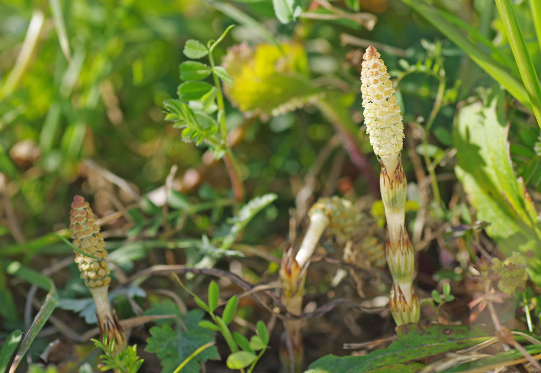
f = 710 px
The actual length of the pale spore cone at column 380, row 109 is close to 0.03 m.
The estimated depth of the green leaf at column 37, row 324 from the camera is 0.18 m.
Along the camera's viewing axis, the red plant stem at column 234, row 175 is 0.22 m out.
